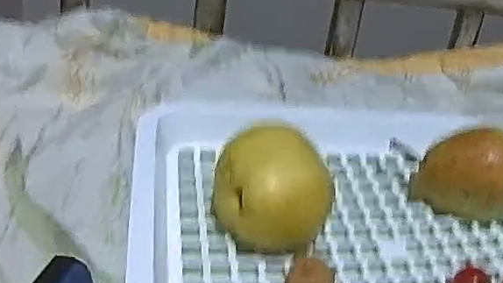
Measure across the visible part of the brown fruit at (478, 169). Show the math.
Physical span ≈ 6.6 cm
Opposite edges: (455, 216), (499, 129)
Span in pixels = √((499 − 455)² + (216 − 129)²) = 97 px
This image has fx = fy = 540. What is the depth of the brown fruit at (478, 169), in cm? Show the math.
Distance from the camera = focal length × physical span ÷ span in pixels = 540 × 6.6 ÷ 97 = 36.7 cm
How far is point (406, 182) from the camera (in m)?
0.396
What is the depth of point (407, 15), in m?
1.629
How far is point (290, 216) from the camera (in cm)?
28.0
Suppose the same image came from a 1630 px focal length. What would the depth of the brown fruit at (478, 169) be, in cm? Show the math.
Distance from the camera = focal length × physical span ÷ span in pixels = 1630 × 6.6 ÷ 97 = 110.9 cm
